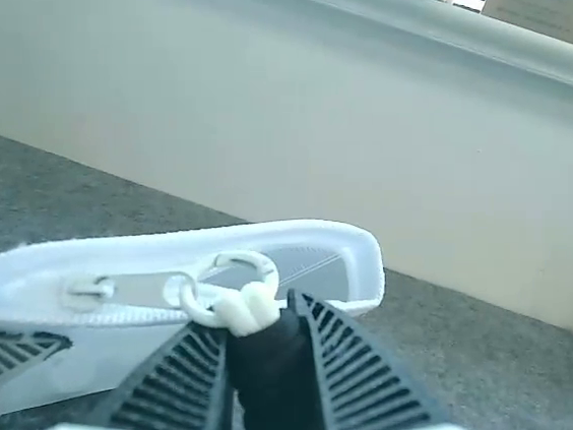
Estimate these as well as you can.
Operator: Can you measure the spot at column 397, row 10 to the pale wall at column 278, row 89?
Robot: 13.6 centimetres
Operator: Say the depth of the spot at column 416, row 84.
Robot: 44.0 centimetres
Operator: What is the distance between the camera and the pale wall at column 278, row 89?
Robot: 46.8 centimetres
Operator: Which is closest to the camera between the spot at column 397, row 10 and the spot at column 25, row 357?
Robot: The spot at column 25, row 357
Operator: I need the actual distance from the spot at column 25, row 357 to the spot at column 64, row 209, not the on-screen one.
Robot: 34.0 centimetres
